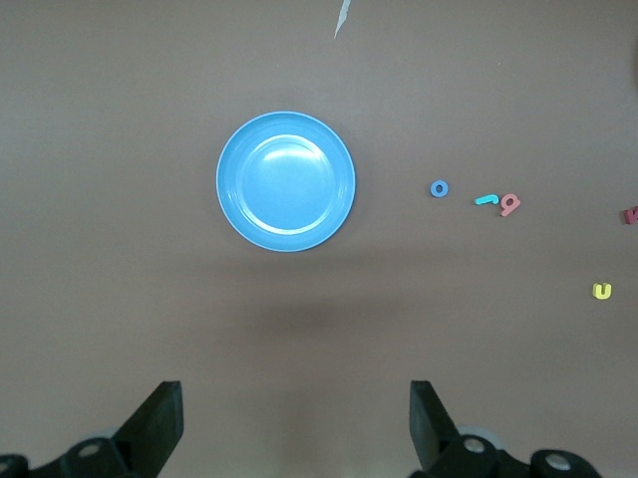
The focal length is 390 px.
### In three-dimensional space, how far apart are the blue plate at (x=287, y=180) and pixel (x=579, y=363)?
about 552 mm

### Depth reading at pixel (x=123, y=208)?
about 579 mm

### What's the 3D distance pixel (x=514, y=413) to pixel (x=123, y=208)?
about 707 mm

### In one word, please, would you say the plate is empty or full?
Empty

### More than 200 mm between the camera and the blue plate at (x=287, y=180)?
yep

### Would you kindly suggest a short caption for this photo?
Blue plate and small colourful characters

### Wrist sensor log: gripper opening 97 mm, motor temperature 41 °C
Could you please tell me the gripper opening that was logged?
97 mm

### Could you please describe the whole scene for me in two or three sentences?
A round blue plate lies on a plain grey-brown surface, with several small, colourful pieces shaped like letters or numbers scattered to its right. Two black gripper fingers reach in from the bottom corners, and a thin pale sliver is visible at the top edge.

